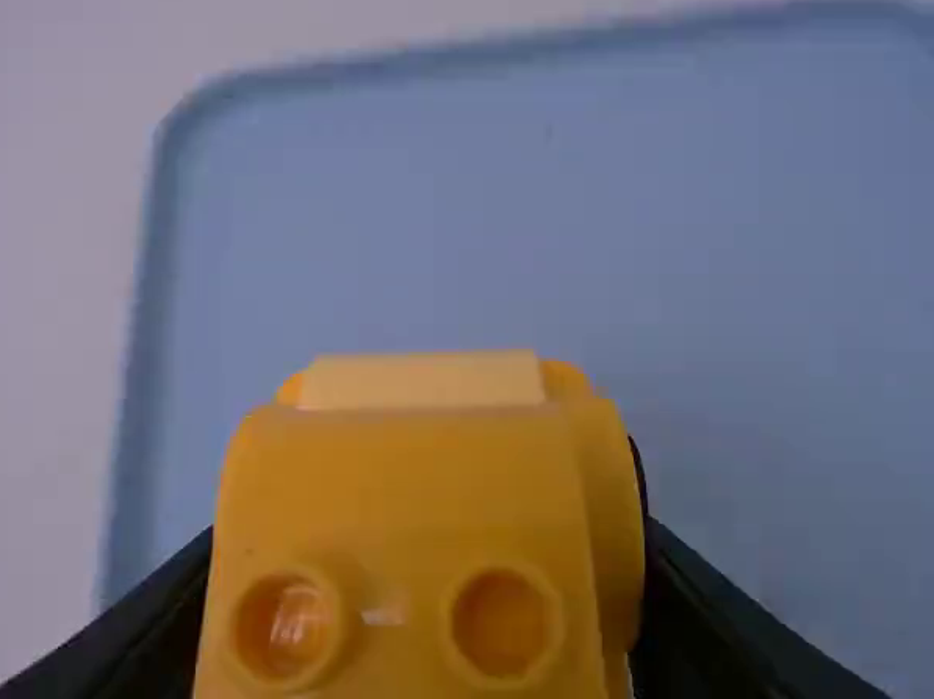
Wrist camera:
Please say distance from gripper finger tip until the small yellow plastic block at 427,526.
0.031 m
